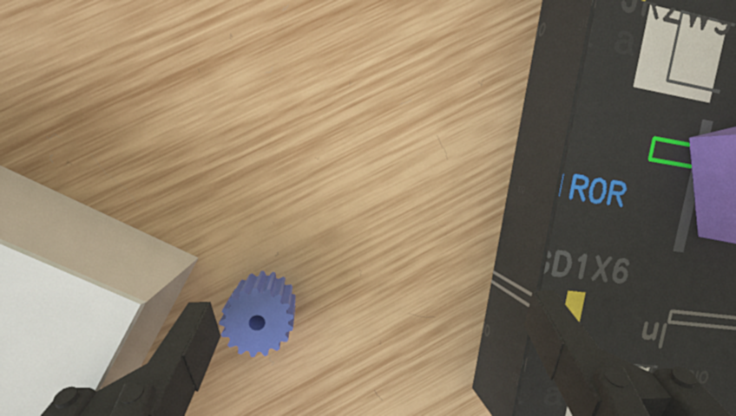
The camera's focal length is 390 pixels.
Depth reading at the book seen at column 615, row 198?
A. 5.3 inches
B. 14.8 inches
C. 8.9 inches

A

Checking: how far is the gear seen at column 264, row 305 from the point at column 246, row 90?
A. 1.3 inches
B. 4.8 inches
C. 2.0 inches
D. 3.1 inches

D

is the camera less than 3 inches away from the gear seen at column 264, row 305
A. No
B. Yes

A

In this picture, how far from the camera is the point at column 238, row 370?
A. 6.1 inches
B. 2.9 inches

A

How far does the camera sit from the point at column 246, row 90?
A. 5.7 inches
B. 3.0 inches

A

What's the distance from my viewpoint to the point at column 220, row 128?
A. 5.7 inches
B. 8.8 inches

A

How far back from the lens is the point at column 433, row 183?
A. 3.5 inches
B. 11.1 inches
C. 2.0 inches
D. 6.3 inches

D

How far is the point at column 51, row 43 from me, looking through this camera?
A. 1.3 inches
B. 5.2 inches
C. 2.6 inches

B

